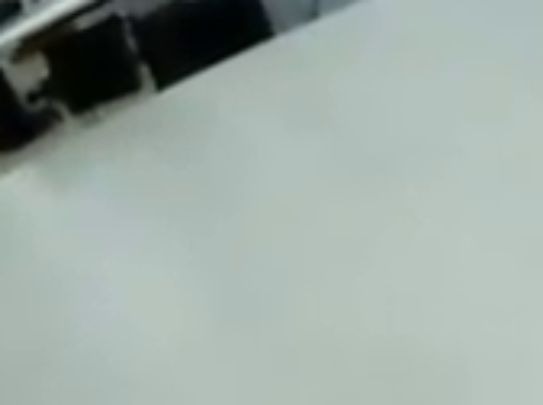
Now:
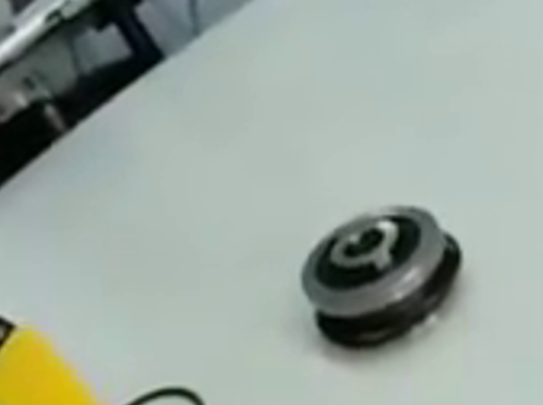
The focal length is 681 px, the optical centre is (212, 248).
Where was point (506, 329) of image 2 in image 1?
out of view
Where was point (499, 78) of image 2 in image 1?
out of view
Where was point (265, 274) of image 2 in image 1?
out of view
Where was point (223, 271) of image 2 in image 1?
out of view
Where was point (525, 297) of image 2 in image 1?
out of view
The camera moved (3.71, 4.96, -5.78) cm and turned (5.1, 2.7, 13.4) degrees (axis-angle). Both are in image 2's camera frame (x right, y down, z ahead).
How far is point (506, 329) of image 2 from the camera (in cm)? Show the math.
Match in image 1: out of view, so can't triangulate
Estimated depth ≈ 15.6 cm
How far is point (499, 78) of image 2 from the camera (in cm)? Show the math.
Match in image 1: out of view, so can't triangulate
Estimated depth ≈ 26.7 cm
